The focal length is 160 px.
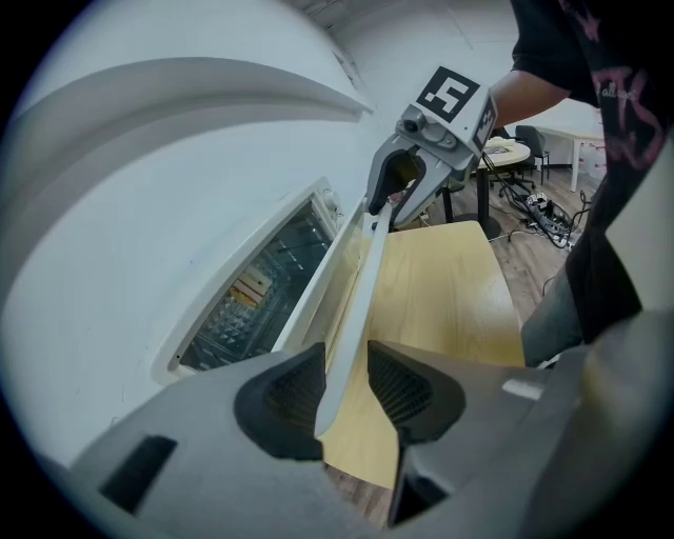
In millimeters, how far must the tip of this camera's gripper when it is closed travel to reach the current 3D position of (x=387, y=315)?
240

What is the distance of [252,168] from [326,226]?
0.39m

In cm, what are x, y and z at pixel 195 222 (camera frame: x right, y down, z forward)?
(-36.5, -11.4, 31.1)

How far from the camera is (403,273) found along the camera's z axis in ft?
1.27

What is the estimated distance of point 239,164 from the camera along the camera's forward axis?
1.351 ft

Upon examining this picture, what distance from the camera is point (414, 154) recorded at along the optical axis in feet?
0.54

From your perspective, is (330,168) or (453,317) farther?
(330,168)

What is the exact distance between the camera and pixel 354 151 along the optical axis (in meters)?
1.25

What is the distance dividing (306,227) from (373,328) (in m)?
0.27

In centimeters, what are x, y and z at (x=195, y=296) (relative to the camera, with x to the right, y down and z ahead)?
(-14.6, 2.9, 12.6)

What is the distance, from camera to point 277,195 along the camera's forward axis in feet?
1.78

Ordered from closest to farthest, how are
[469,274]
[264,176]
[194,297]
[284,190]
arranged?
[194,297] < [469,274] < [264,176] < [284,190]

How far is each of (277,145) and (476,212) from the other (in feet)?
6.29

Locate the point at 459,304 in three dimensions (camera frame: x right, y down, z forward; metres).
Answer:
(0.233, 0.072, 0.264)

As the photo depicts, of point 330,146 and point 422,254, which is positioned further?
point 330,146

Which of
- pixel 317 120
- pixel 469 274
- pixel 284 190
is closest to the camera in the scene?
pixel 469 274

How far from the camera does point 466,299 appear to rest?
26.4 centimetres

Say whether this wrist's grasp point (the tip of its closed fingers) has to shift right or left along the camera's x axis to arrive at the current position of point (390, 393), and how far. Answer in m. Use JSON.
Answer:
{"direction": "right", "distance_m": 0.024}

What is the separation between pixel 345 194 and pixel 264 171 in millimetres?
623

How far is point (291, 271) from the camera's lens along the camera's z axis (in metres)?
0.51

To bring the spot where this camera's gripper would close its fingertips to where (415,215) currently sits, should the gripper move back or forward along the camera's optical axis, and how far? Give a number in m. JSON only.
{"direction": "forward", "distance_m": 0.067}

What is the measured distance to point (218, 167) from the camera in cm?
35.5

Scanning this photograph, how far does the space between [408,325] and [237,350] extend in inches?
16.80

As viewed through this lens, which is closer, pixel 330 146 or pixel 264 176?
pixel 264 176

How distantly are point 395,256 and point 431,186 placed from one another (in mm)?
304

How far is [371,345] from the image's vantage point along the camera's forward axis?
110mm

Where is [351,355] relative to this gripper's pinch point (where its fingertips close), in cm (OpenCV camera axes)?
(0.1, 1.5, 0.5)
